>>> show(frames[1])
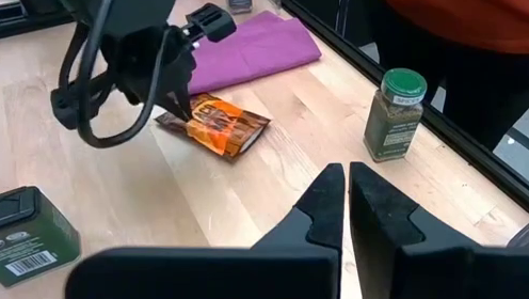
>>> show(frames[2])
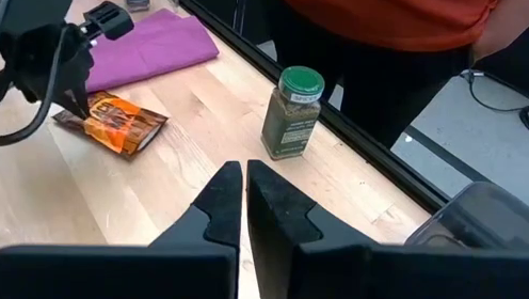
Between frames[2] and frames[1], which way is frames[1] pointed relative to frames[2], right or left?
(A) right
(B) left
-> (B)
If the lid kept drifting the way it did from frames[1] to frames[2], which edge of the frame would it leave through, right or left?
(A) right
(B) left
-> (B)
